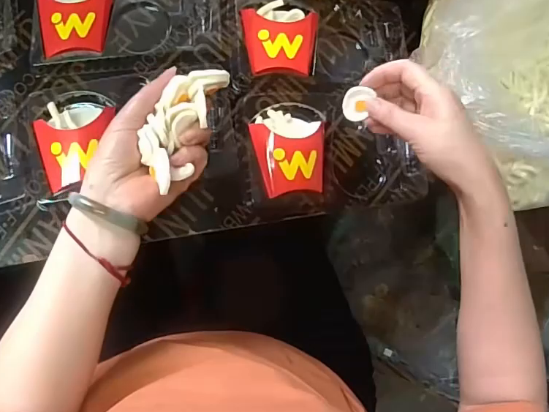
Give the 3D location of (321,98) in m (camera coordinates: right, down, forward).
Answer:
(0.051, -0.115, 0.470)

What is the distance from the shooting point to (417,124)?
1.143ft

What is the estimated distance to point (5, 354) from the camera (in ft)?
0.942

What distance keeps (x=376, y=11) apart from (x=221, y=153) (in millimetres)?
259

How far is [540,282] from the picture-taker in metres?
0.801

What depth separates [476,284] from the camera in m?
0.343

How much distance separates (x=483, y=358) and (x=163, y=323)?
0.461 meters

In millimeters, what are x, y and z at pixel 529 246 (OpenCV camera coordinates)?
(512, 72, 793)

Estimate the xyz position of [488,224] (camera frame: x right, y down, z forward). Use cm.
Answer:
(16.7, 1.2, 32.1)

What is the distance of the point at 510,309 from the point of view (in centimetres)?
32.8

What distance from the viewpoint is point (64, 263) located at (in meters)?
0.302

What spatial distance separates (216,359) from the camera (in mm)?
359

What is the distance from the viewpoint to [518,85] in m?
0.461

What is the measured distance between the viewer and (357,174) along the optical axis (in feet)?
1.554

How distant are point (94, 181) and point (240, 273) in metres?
0.327
